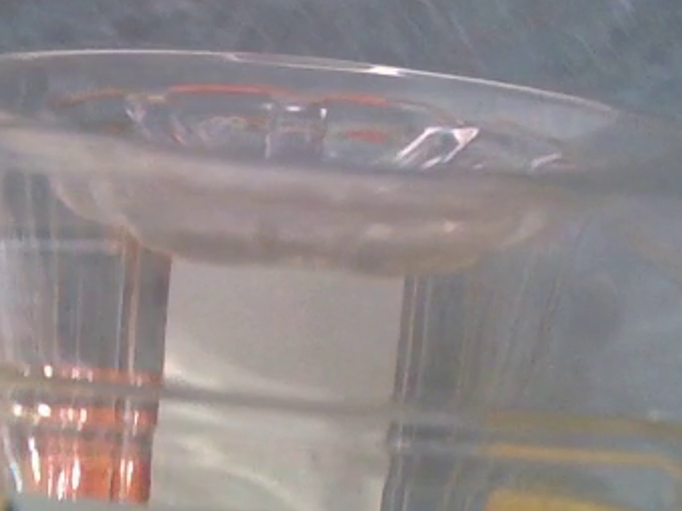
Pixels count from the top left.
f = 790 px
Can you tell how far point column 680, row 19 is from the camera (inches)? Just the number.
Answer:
12.2
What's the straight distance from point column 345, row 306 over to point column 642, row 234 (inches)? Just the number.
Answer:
3.1
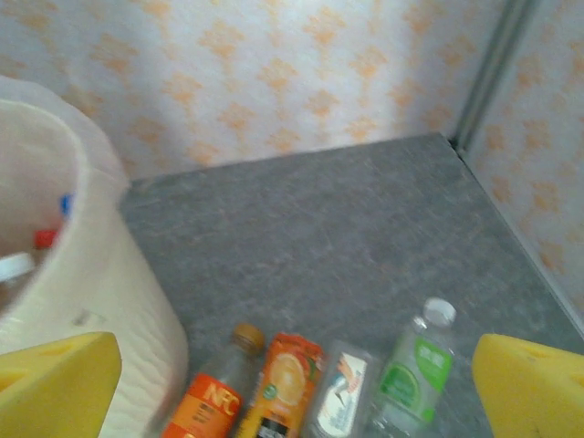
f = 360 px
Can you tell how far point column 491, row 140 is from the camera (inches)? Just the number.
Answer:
24.8
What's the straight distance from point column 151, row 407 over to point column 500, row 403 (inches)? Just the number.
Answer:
13.6
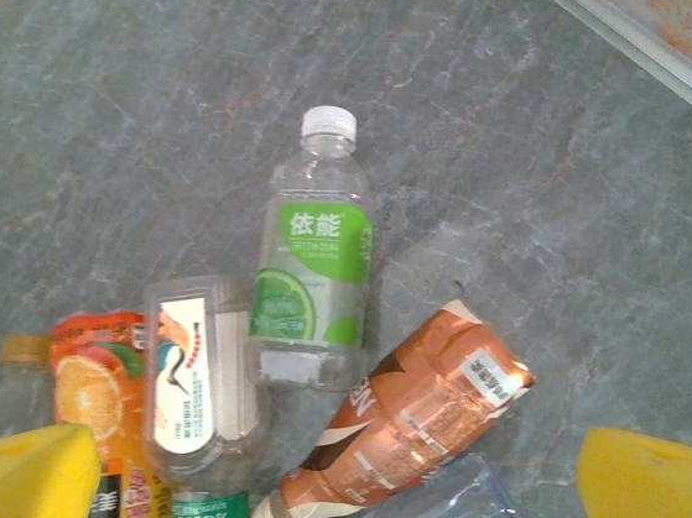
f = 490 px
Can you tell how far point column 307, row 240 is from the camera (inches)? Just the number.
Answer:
9.8
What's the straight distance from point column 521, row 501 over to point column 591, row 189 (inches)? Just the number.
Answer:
7.0
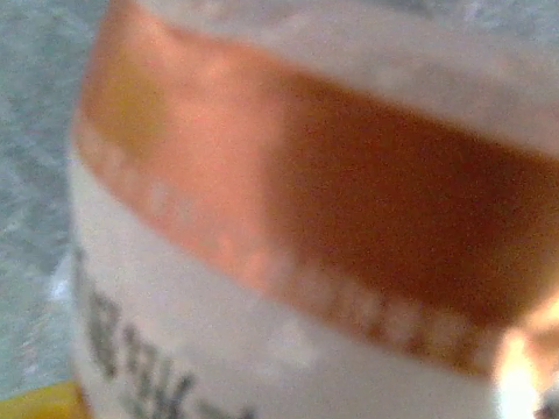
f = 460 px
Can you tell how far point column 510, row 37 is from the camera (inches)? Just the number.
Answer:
2.8
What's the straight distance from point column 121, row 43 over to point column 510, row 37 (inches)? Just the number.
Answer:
2.5
